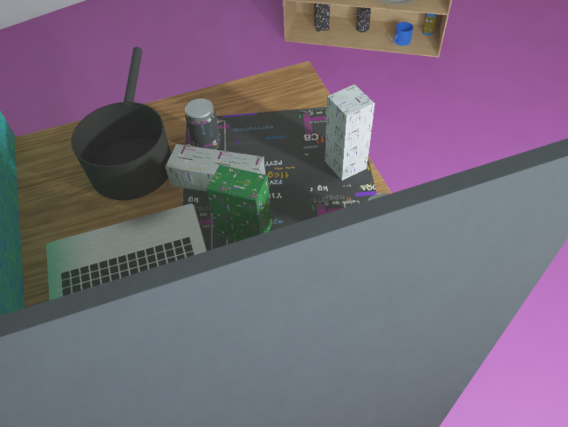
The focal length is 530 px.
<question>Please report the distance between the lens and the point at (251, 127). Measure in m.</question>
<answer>1.314</answer>
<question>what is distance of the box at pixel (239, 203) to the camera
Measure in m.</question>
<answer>0.995</answer>
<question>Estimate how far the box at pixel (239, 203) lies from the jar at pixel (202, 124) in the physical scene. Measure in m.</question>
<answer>0.280</answer>
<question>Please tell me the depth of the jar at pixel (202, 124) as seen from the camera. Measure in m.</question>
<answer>1.187</answer>
